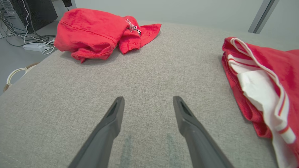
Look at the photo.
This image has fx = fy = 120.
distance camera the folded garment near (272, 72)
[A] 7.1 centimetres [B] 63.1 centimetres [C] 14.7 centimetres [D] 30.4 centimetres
C
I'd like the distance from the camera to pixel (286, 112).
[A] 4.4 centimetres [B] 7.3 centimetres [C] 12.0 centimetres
C
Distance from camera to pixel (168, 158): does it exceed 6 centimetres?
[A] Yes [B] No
A
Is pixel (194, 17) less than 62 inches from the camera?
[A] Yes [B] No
A
